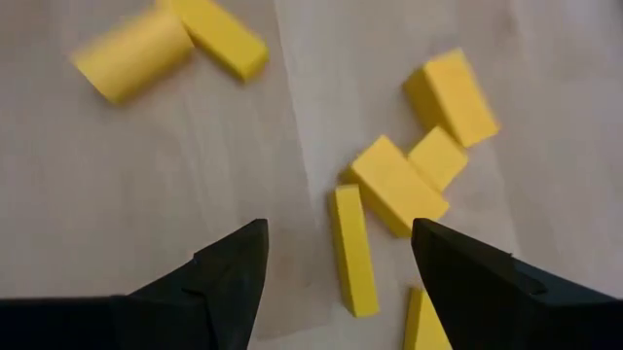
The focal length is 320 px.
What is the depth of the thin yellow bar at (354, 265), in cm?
18.3
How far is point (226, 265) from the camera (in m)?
0.07
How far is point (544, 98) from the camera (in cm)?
24.7
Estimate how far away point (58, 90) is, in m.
0.19
